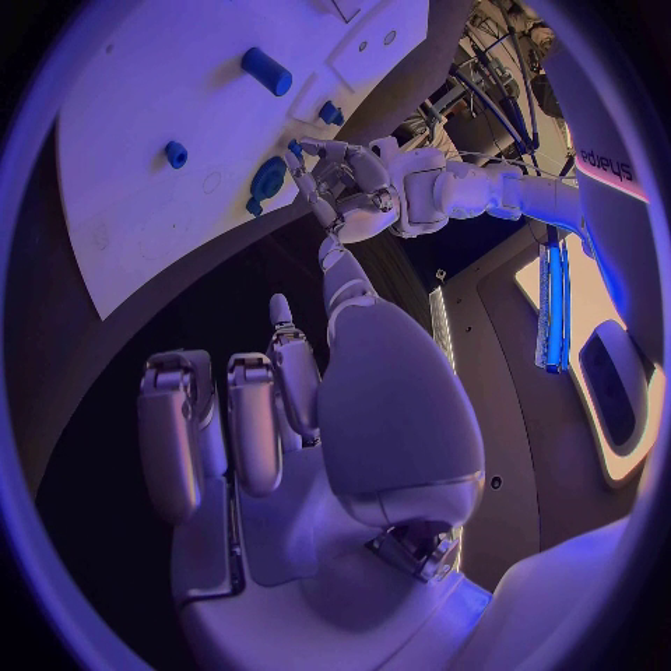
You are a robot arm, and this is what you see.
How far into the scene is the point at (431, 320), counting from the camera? 2526 millimeters
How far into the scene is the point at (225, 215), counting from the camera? 219 millimeters
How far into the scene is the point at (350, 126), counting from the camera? 296 millimeters
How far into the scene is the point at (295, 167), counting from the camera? 208 millimeters
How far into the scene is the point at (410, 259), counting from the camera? 2562 millimeters
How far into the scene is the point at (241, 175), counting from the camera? 183 millimeters
